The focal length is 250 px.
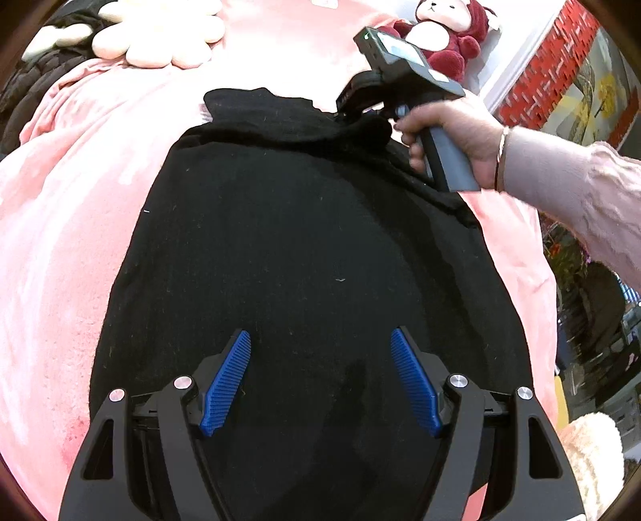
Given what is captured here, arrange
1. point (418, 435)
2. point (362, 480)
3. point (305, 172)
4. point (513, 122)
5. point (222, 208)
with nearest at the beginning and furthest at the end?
point (362, 480)
point (418, 435)
point (222, 208)
point (305, 172)
point (513, 122)

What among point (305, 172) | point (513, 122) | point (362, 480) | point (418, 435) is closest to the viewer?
point (362, 480)

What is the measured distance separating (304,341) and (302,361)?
0.037 feet

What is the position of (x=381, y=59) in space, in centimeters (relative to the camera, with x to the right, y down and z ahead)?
(5.1, -17.7, 15.1)

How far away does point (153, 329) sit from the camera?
0.103m

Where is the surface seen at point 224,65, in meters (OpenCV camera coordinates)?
(-0.291, -0.601, 0.514)

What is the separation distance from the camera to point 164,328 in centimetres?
10.6

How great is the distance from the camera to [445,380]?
0.071 metres

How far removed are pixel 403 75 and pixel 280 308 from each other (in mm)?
198

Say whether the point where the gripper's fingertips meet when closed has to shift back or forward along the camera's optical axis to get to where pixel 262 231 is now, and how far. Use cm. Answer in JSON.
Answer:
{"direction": "forward", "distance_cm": 3.0}

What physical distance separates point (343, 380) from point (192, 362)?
3.19 inches

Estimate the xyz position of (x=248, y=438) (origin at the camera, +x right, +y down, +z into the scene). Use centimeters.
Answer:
(-3.5, 8.1, 9.5)

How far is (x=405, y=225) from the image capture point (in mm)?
229

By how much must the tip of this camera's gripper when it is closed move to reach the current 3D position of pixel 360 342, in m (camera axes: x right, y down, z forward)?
(0.024, 0.010, 0.015)

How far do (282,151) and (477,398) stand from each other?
23.6 cm

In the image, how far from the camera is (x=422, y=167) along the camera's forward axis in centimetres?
19.4

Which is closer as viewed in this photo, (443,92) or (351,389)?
(351,389)

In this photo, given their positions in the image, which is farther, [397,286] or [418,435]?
[397,286]

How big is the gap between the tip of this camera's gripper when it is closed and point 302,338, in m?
0.011

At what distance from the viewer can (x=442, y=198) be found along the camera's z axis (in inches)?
11.26

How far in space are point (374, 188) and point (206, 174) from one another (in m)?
0.160

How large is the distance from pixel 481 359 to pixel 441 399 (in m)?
0.161

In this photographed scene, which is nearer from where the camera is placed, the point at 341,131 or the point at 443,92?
the point at 443,92

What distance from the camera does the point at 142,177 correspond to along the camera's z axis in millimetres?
159

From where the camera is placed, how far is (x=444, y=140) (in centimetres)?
16.4

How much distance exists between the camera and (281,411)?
0.356 feet

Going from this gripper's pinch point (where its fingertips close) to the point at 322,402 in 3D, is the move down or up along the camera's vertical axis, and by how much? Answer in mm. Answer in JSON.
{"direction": "down", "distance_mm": 36}
